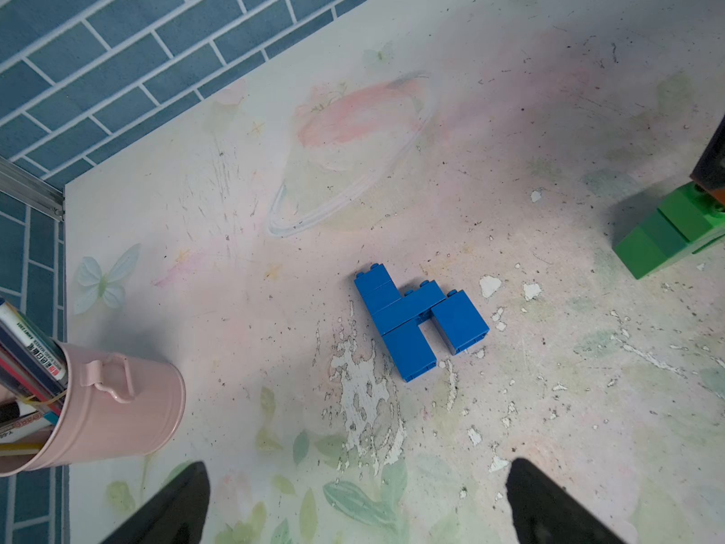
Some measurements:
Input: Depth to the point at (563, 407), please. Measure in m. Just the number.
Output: 0.239
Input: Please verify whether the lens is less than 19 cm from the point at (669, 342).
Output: Nope.
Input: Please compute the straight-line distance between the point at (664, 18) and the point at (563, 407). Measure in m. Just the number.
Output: 0.400
